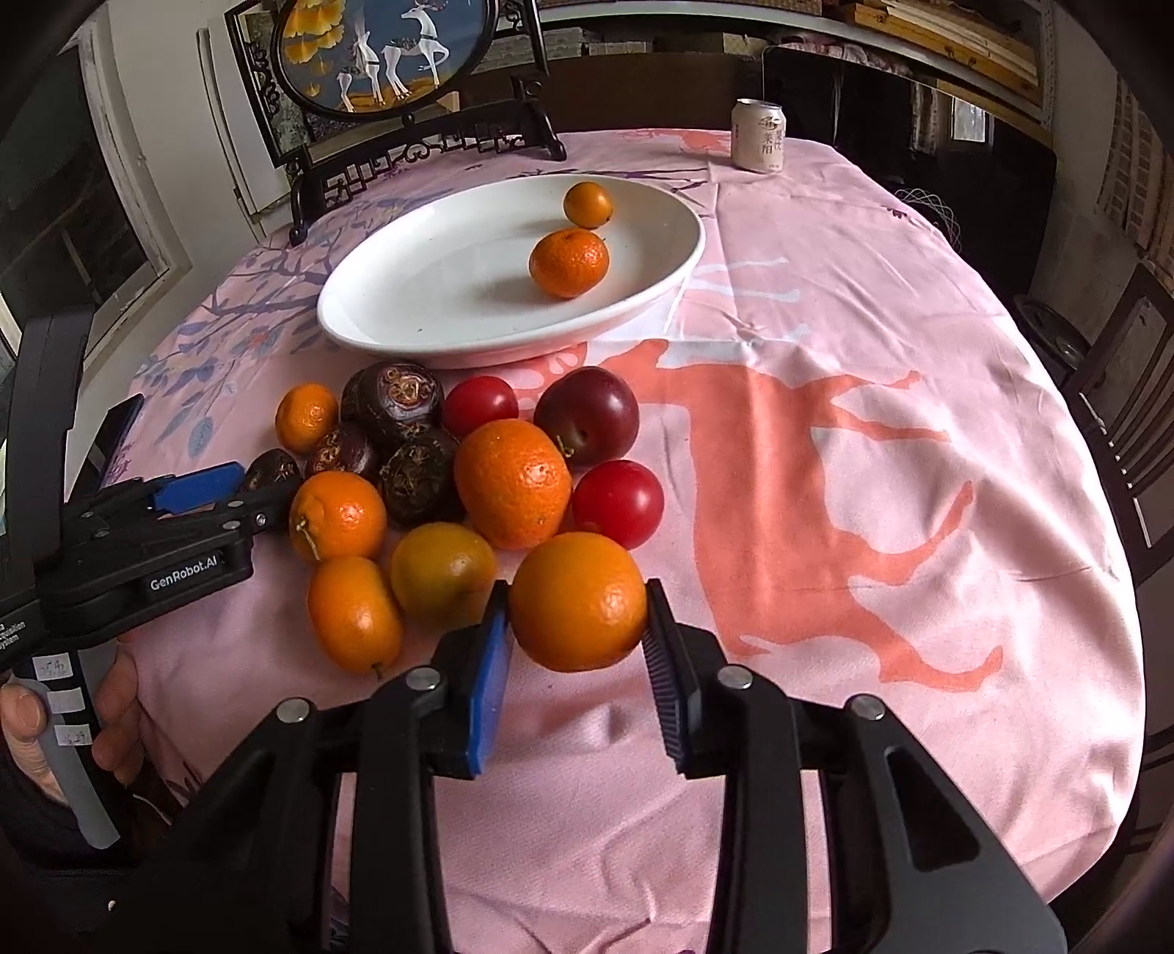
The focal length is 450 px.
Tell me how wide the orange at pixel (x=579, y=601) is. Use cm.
3.3
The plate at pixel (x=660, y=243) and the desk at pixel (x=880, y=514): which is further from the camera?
plate
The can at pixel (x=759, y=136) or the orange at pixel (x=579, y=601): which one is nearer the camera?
orange
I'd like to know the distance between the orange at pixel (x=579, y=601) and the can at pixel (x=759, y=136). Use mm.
531
